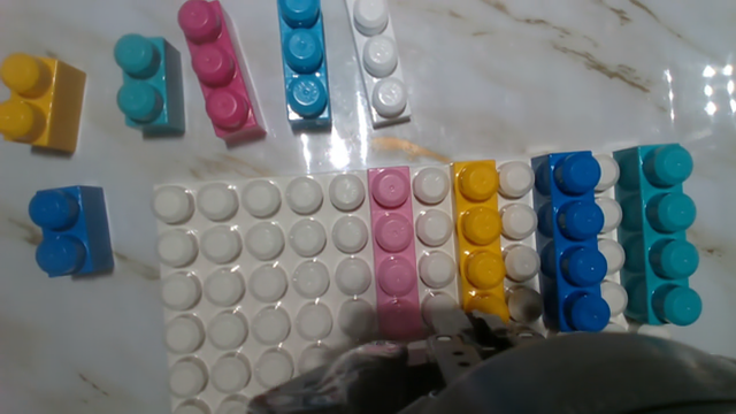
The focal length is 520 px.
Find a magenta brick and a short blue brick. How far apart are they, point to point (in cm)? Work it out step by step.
Magenta brick: at (231, 105), depth ≈ 36.0 cm
Short blue brick: at (67, 212), depth ≈ 36.1 cm
Gap across the image ≈ 13.5 cm
Depth gap = 36.1 - 36.0 = 0.1 cm
Total distance = sqrt(gap across the image^2 + depth gap^2) = sqrt(13.5^2 + 0.1^2) = 13.5 cm
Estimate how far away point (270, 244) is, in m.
0.38
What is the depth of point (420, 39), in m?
0.42
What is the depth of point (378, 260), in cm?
39.1
